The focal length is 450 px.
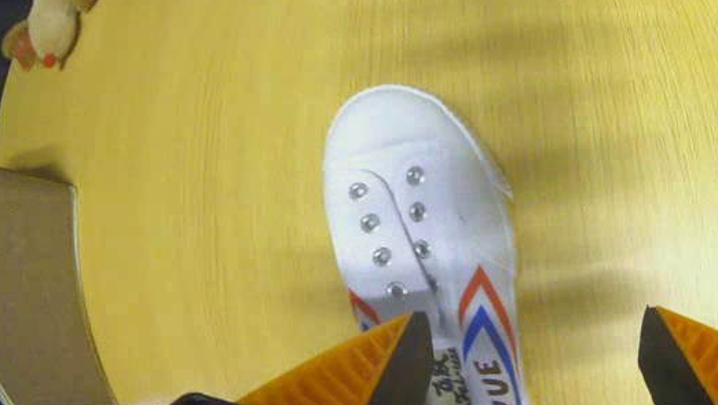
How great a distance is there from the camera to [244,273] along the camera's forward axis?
0.294m

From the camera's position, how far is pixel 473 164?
7.82 inches

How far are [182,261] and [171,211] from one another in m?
0.042

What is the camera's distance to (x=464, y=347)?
0.180 metres

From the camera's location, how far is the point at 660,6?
7.57 inches

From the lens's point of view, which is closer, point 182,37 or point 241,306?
point 241,306

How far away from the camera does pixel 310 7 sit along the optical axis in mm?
295

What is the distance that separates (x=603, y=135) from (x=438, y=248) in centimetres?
11.0

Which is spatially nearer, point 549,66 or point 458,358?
point 458,358

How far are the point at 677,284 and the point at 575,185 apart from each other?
8.1cm

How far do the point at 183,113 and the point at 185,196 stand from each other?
71 mm

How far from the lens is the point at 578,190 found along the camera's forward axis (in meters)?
0.208

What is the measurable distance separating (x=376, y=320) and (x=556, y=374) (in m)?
0.099

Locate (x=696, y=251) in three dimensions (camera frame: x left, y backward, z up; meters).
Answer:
(-0.162, -0.177, -0.034)

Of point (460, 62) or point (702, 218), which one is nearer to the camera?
point (702, 218)

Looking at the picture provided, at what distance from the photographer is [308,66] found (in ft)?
0.942

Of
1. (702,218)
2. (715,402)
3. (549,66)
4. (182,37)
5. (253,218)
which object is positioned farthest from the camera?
(182,37)

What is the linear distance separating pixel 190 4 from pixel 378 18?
203 millimetres

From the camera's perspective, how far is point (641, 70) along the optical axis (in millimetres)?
196

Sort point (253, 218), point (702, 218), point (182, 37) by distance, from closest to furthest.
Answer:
point (702, 218) < point (253, 218) < point (182, 37)

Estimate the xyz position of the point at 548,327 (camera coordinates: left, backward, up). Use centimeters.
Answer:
(-9.0, -20.9, -7.6)

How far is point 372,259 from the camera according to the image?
0.205m

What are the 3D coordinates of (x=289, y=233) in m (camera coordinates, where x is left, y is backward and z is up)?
(0.044, -0.279, -0.022)
